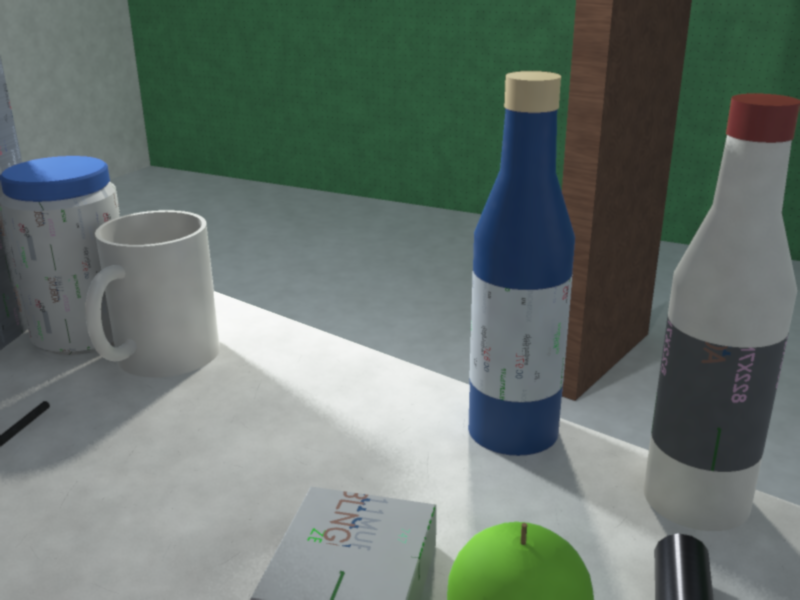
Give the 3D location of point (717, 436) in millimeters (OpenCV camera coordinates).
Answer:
(166, 72, 429)

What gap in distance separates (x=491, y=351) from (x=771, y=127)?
20.0 centimetres

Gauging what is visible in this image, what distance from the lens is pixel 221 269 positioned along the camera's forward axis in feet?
10.732

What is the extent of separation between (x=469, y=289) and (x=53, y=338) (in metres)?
2.490

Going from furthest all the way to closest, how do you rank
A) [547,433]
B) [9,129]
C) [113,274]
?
[9,129] → [113,274] → [547,433]

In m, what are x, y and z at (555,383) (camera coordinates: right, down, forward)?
(0.097, 0.052, 0.508)

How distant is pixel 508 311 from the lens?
0.480 meters

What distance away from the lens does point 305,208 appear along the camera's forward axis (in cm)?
397.1

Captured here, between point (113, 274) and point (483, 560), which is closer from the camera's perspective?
point (483, 560)

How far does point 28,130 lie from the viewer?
3.940 metres

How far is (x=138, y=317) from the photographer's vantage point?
59.5cm

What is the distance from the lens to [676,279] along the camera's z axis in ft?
1.392

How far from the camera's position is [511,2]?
3430 millimetres

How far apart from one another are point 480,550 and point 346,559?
0.237 feet

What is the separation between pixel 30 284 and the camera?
62.2 centimetres

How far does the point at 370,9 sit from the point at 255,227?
1.123 meters

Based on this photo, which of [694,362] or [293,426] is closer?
[694,362]
